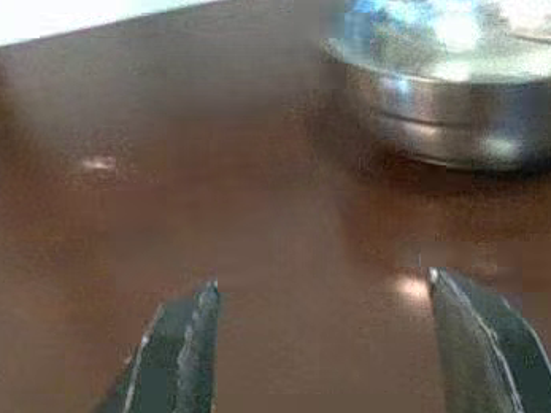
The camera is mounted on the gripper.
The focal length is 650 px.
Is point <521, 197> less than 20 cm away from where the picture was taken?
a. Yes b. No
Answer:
b
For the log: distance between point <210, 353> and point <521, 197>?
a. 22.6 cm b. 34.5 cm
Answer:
a
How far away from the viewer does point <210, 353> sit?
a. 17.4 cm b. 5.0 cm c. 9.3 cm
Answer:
c
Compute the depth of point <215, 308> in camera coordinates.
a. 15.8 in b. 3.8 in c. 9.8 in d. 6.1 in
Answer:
b
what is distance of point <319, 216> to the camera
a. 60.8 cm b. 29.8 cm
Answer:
b
